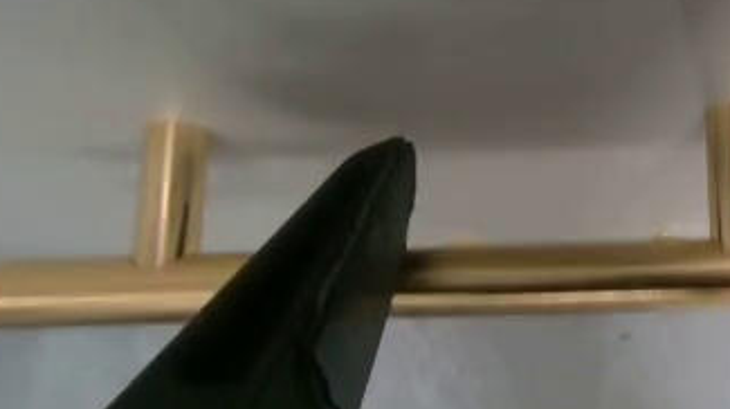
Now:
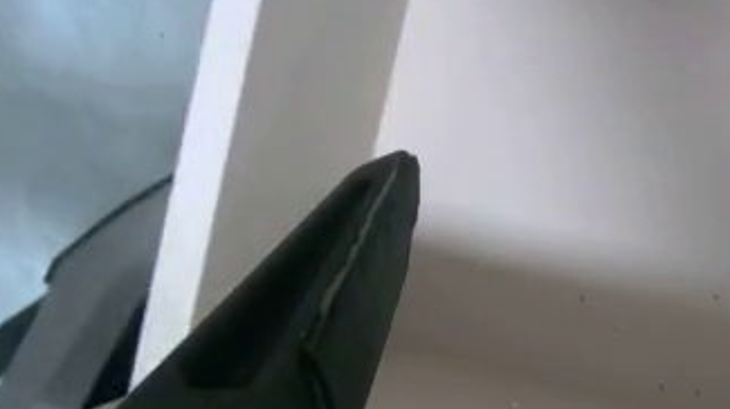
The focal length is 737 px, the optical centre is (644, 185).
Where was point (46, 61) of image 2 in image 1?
out of view
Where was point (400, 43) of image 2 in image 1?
out of view
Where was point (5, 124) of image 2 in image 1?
out of view
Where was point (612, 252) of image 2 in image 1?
out of view
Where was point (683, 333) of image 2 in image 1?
out of view
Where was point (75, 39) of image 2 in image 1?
out of view
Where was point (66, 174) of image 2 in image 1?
out of view
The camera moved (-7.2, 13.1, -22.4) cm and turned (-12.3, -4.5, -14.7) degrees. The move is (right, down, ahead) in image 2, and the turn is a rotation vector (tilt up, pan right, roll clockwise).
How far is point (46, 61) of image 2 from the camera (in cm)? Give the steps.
Match in image 1: out of view, so can't triangulate
Depth by eye ≈ 77.8 cm
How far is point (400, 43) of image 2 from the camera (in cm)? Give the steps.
Match in image 1: out of view, so can't triangulate
Depth by eye ≈ 42.0 cm
